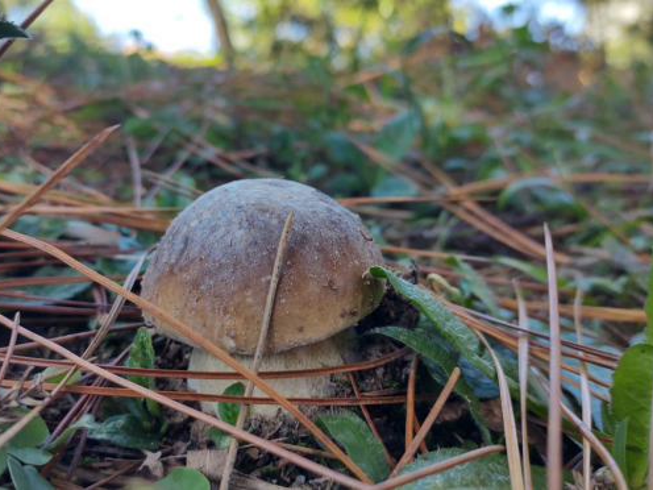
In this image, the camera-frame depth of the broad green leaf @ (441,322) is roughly 15.2 cm.
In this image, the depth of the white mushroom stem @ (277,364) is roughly 17.4 cm.
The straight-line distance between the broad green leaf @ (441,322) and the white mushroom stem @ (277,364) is 4.9 cm.
